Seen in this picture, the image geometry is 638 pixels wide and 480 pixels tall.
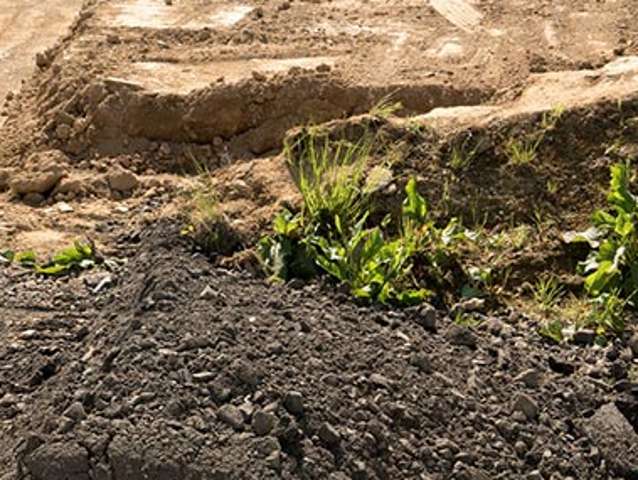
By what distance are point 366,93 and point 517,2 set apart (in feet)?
9.87

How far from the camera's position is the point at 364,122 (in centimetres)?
558

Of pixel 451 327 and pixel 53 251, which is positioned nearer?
pixel 451 327

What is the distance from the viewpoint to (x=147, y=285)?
4.41m

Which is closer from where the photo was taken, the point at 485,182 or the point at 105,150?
the point at 485,182

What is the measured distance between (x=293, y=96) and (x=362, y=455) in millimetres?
4332

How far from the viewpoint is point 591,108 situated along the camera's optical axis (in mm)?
5415

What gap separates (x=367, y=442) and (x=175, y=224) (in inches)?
80.8

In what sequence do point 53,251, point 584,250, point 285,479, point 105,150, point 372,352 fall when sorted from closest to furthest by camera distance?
point 285,479 → point 372,352 → point 584,250 → point 53,251 → point 105,150

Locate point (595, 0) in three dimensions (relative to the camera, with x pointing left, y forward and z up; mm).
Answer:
(-2561, 9766, 2221)

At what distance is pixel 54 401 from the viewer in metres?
3.72

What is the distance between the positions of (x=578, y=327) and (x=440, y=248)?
74 cm

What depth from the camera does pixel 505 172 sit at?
5.23 metres

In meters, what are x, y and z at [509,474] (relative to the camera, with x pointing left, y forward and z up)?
(-0.62, 3.47, -0.76)

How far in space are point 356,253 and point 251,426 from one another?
1.29 metres

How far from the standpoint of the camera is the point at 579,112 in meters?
5.41

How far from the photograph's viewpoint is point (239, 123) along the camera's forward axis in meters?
7.44

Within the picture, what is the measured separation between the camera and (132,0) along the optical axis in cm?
987

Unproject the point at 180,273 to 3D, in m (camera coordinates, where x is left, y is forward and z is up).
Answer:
(0.56, 4.44, -0.13)

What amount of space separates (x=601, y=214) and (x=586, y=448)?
1.26 m

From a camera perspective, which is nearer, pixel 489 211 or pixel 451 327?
pixel 451 327

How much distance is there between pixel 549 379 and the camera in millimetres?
3923

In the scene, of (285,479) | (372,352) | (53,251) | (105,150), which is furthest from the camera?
(105,150)
